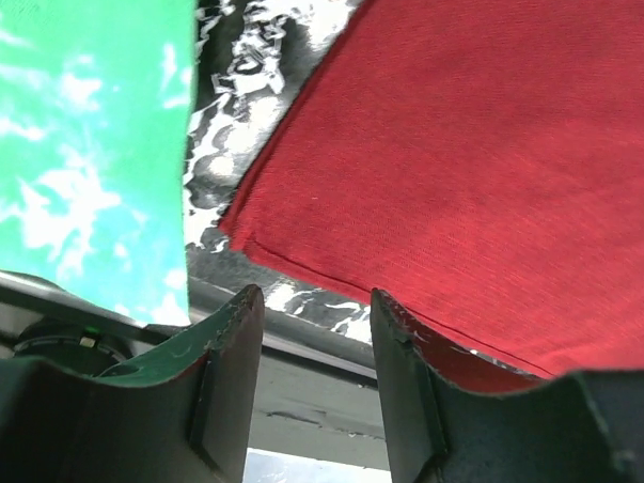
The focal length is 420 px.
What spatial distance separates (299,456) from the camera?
0.40 metres

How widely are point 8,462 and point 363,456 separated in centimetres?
44.7

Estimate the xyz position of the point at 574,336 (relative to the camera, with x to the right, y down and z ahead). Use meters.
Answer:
(0.212, 0.080, 0.346)

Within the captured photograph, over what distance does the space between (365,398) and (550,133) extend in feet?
0.82

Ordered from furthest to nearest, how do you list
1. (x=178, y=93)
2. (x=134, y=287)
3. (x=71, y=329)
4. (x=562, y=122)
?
(x=71, y=329), (x=562, y=122), (x=134, y=287), (x=178, y=93)

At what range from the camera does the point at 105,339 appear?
0.806 ft

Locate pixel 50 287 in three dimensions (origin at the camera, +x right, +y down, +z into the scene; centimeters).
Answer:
(-15.0, 2.6, 22.8)

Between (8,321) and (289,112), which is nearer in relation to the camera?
(289,112)

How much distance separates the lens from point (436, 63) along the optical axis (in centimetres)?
18.2

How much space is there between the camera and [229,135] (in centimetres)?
18.9

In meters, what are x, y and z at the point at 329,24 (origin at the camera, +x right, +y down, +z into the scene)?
(0.003, -0.087, 0.166)

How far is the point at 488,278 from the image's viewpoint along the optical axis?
0.28 metres

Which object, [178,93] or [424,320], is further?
[424,320]

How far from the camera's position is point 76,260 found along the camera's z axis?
16.2cm

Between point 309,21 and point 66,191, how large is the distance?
0.11 meters

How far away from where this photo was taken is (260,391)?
0.32 metres

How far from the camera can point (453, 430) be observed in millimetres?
59

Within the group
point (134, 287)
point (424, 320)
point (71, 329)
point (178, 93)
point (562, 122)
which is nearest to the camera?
point (178, 93)

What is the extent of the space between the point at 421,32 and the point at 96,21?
0.12 meters

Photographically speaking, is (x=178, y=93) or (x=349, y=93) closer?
(x=178, y=93)

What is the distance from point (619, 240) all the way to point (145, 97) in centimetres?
29.5

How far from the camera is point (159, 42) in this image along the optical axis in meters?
0.13

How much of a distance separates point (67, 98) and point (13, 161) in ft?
0.11
